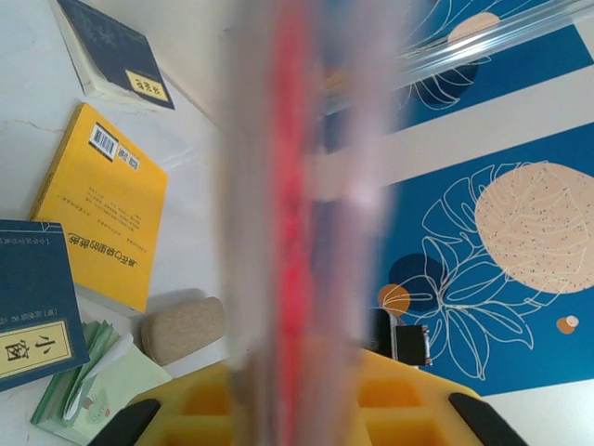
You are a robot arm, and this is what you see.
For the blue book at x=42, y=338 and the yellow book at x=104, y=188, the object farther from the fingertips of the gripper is the yellow book.
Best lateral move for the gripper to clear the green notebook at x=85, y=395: right.
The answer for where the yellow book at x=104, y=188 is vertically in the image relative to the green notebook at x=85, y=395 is up.
